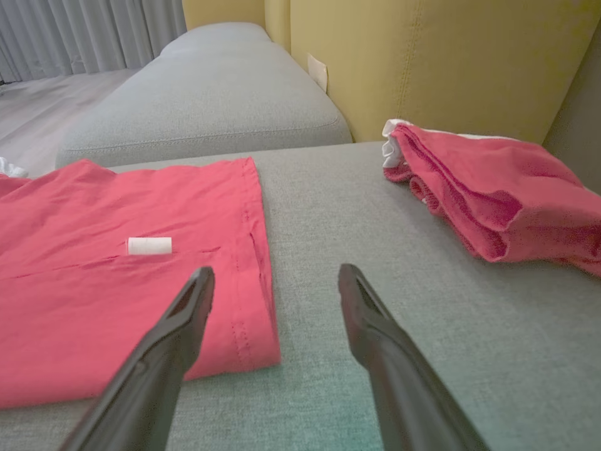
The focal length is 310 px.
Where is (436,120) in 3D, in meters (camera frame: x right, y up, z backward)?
(0.208, 0.161, -0.508)

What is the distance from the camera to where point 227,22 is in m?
2.379

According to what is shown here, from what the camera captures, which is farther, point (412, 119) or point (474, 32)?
point (412, 119)

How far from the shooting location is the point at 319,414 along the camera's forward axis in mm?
127

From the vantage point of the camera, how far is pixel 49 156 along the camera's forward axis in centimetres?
134.4

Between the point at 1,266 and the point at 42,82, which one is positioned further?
the point at 42,82

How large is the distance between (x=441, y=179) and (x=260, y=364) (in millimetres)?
162

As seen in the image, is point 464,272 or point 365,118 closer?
point 464,272

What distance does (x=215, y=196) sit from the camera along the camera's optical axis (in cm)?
25.5

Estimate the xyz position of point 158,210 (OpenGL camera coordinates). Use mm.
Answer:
(-113, 12, -236)

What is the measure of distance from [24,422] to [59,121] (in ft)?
7.532

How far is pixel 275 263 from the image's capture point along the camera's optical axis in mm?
196

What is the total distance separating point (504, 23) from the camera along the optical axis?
43.7 centimetres

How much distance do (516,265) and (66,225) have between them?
0.311 m

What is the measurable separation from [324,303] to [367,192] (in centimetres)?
13.2

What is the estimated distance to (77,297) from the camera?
0.524 feet

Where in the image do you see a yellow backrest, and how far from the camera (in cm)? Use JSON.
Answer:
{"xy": [433, 56], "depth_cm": 45.9}

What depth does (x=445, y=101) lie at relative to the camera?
0.493 meters
